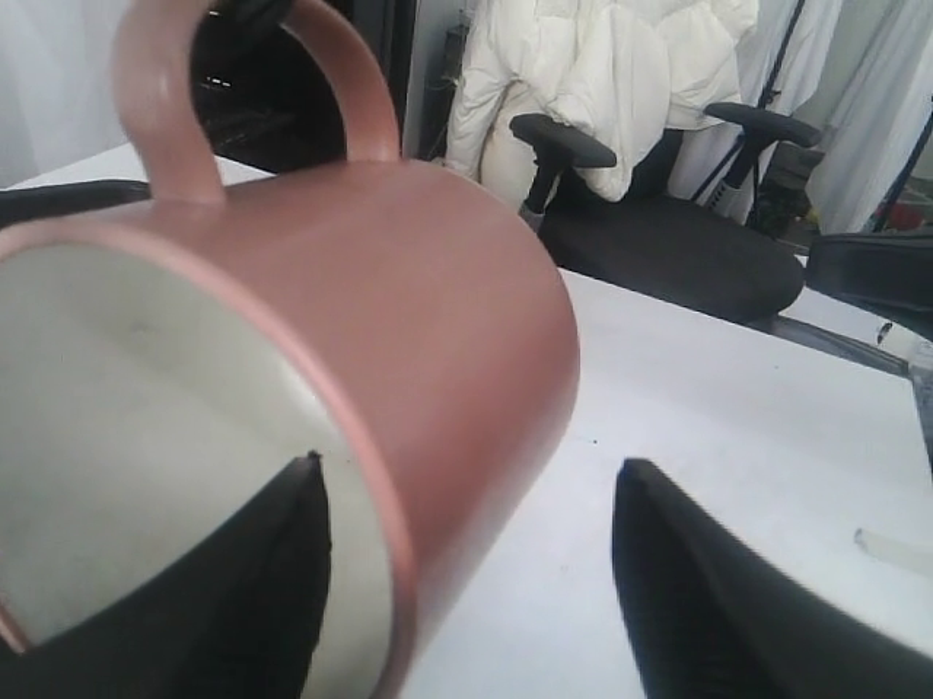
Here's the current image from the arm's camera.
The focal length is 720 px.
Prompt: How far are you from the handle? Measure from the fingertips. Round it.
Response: Distance from the claw tips to the handle is estimated at 9 centimeters.

